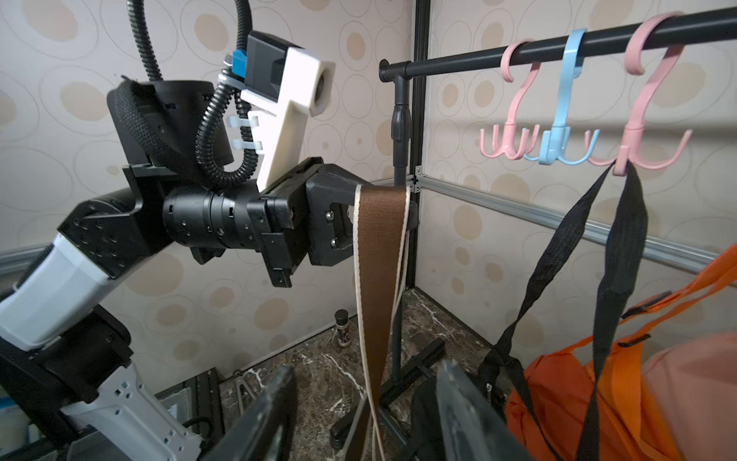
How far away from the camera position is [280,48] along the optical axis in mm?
147

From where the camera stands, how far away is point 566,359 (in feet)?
1.189

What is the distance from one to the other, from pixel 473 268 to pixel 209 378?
0.823m

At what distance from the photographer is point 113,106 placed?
17.8 cm

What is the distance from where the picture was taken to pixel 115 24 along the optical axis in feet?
1.434

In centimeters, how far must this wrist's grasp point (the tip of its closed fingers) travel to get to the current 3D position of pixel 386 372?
70.3

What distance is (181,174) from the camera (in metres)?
0.188

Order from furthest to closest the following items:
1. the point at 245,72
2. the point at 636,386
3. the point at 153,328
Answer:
the point at 153,328, the point at 636,386, the point at 245,72

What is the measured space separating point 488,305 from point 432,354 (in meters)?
0.234

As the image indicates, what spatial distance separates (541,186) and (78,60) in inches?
36.03

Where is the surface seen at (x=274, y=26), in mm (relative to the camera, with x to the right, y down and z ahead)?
(-202, -412, 563)

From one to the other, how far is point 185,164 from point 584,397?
0.512m

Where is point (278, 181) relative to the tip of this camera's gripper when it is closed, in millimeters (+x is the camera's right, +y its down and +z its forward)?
(-66, -83, 94)

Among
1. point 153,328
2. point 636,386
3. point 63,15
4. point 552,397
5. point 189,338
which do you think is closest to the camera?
point 636,386

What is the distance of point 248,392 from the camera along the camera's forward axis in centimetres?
66.5

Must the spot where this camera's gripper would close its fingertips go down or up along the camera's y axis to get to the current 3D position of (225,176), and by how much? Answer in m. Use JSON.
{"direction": "up", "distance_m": 0.089}

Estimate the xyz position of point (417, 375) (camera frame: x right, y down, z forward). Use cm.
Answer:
(13.7, 36.7, 69.2)

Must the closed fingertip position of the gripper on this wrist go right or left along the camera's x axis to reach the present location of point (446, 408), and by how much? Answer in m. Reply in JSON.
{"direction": "right", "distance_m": 0.023}

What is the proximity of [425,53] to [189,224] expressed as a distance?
80.7cm

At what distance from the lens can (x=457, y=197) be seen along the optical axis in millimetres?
773

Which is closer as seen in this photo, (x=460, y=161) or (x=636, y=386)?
(x=636, y=386)

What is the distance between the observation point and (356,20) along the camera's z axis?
65.5cm

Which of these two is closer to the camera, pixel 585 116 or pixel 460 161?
pixel 585 116

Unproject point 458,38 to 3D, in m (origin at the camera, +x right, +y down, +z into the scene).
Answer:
(0.241, -0.470, 0.680)

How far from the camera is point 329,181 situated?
0.183m

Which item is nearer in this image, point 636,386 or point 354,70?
point 636,386

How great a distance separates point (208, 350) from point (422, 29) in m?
1.042
